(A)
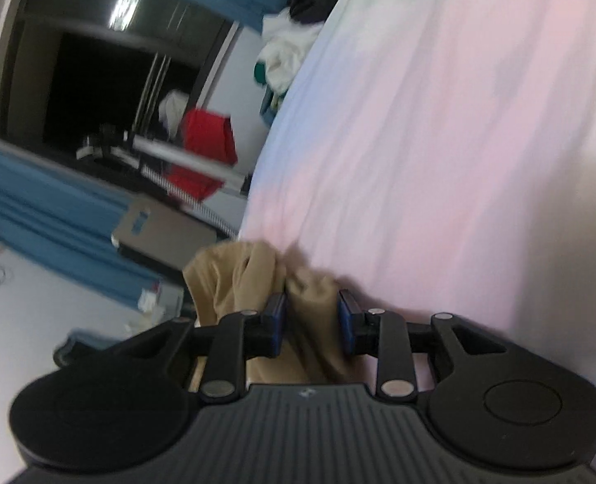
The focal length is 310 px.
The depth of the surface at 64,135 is 1.6 metres.
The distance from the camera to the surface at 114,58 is 1.3 metres.
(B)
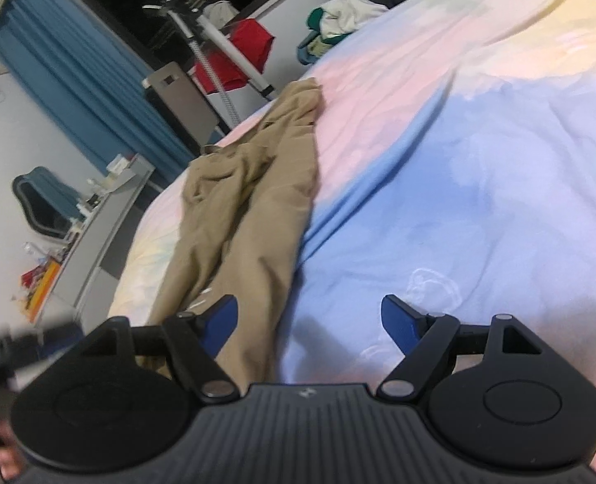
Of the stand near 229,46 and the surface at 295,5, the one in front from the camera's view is the stand near 229,46.
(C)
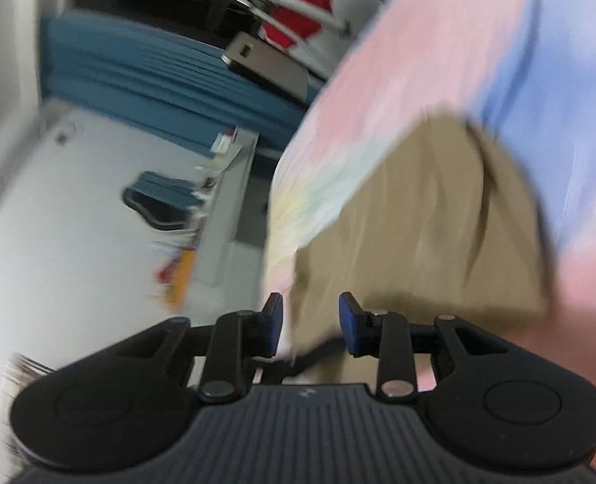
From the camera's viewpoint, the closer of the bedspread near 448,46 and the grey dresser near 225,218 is the bedspread.
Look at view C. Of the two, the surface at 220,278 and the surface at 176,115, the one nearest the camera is the surface at 220,278.
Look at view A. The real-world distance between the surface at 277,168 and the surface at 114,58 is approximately 1.8 metres.
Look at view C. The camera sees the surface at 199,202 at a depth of 2.0 metres.
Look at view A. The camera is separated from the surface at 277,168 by 0.3 metres.
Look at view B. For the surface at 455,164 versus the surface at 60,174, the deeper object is the surface at 60,174.
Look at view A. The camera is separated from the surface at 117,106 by 1.6 metres.
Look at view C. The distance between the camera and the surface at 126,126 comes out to 2.0 metres.
